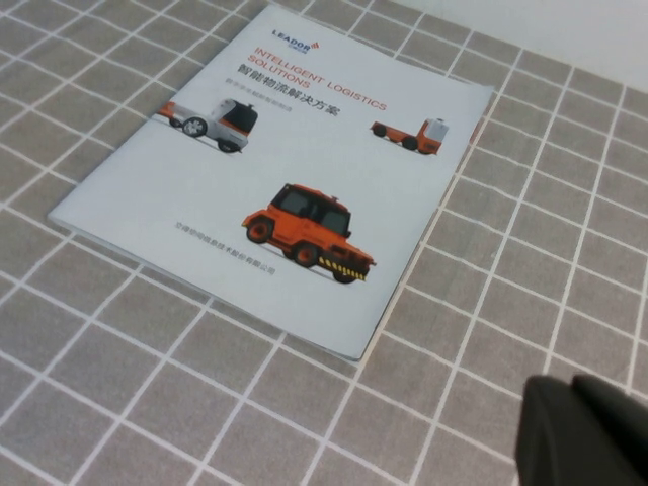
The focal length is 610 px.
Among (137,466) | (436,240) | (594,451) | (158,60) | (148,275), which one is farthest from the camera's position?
(158,60)

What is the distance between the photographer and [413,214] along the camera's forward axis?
0.433 metres

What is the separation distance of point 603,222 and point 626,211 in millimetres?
26

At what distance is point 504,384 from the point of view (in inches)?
14.24

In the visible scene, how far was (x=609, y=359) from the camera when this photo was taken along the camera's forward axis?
383 millimetres

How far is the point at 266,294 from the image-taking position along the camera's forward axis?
0.376 m

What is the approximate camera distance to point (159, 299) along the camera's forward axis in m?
0.364

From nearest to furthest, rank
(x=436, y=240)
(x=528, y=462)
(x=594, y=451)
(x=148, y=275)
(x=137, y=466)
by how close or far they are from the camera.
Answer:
(x=594, y=451) → (x=528, y=462) → (x=137, y=466) → (x=148, y=275) → (x=436, y=240)

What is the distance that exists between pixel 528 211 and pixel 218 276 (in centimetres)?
23.2

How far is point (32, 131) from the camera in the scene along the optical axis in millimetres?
431

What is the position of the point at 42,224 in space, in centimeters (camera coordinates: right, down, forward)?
(-17.4, -2.0, 38.5)

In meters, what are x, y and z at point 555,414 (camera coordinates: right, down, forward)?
(0.037, 0.025, 0.098)

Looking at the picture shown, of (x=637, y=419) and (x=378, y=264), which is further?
(x=378, y=264)

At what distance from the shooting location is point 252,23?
53.9cm

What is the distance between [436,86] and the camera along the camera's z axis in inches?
20.78

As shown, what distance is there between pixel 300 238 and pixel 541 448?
12.19 inches

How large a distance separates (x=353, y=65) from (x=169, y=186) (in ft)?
0.681

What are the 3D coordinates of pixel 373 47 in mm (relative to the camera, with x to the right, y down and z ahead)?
(46, -187, 552)

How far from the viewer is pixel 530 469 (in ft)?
0.362

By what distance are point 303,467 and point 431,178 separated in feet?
0.776

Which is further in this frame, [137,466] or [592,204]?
[592,204]

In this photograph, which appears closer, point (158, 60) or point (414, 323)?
point (414, 323)

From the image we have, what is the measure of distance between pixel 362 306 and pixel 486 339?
0.078 m
